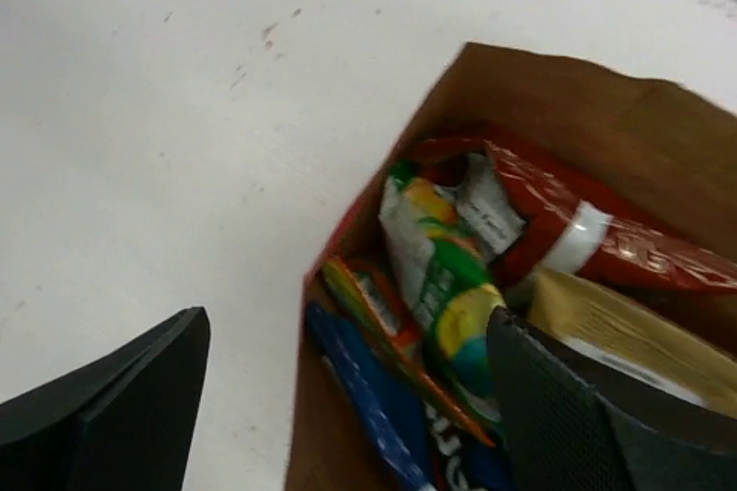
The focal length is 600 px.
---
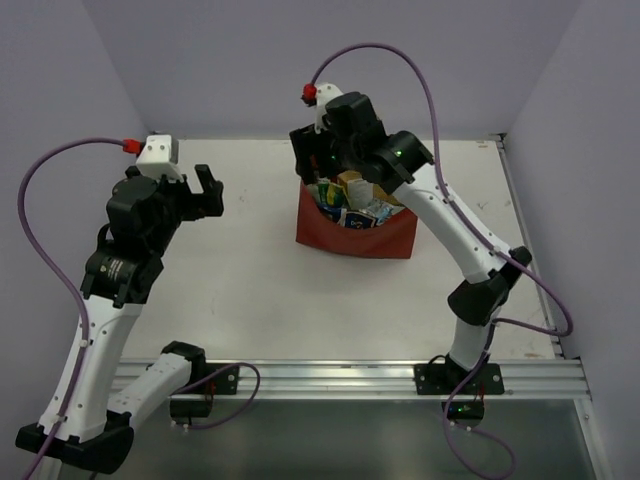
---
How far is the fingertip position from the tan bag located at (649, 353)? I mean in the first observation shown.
15 cm.
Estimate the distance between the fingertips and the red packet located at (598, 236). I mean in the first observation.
16 cm.
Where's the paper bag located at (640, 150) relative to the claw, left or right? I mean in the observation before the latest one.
Right.
